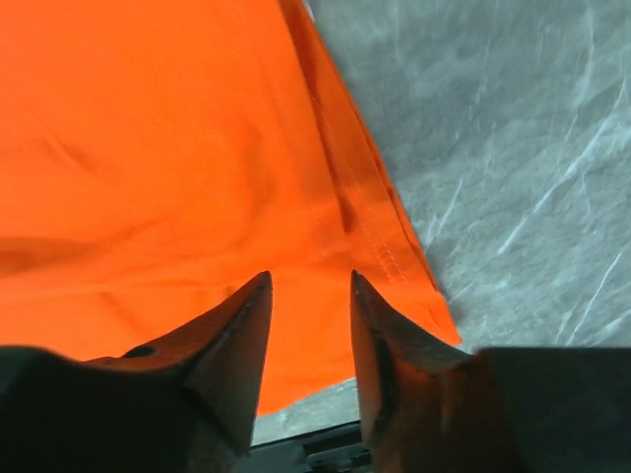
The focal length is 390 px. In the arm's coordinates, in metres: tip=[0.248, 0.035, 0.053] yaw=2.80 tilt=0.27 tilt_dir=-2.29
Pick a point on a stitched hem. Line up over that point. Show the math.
Stitched hem: at (380, 232)
Spot straight below the gripper: (303, 220)
Error right in the image: about 0.037 m
Error up in the image: about -0.009 m
Image right, in the arm's axes = (cos(yaw), sin(yaw)) = (cos(2.80), sin(2.80)) = (-0.942, 0.335)
Image up, in the arm's axes = (-sin(yaw), cos(yaw)) = (-0.335, -0.942)
Move = error right * image right + error up * image up = 0.037 * (-0.942, 0.335) + (-0.009) * (-0.335, -0.942) = (-0.032, 0.021) m
Target = tip + move = (0.248, 0.035) + (-0.032, 0.021) = (0.216, 0.056) m
Distance to move = sqrt((-0.032)^2 + 0.021^2) = 0.038 m
Lined up already (within 0.02 m)? 0.038 >= 0.02, so no
